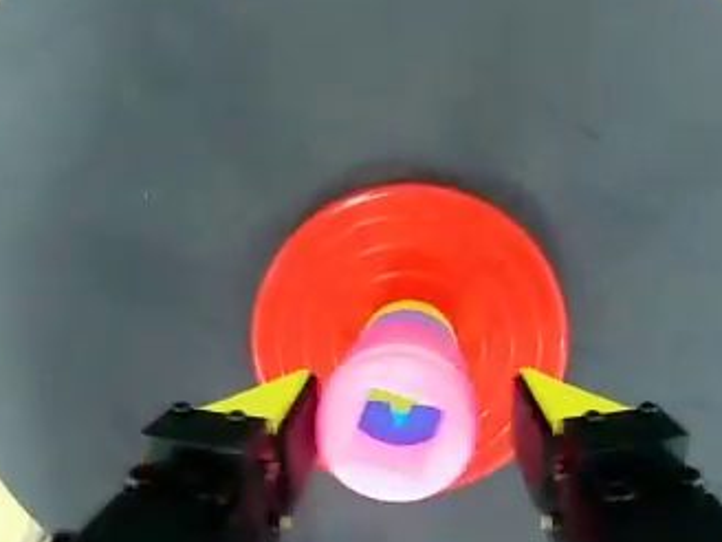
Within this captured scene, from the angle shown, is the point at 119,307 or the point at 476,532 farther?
the point at 119,307

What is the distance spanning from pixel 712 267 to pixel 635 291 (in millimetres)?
60

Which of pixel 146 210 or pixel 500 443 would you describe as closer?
pixel 500 443

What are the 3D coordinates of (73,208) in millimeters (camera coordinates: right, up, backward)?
(-213, 38, -293)

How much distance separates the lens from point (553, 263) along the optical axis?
0.810 ft

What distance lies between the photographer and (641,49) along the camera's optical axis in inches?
9.43

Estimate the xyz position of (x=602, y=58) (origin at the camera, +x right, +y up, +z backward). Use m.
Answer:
(0.151, 0.133, -0.244)

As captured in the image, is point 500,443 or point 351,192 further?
point 351,192

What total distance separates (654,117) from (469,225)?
14.5 centimetres

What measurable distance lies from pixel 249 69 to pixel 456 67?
13.3 cm

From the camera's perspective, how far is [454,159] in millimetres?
256

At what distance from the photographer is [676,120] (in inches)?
9.28

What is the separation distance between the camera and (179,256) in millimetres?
279

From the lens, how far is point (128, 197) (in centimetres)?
28.6

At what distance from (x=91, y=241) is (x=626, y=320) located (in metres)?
0.351

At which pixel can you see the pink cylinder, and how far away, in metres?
(390,430), 0.103 metres

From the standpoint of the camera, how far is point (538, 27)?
0.250m

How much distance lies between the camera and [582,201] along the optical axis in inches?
9.65
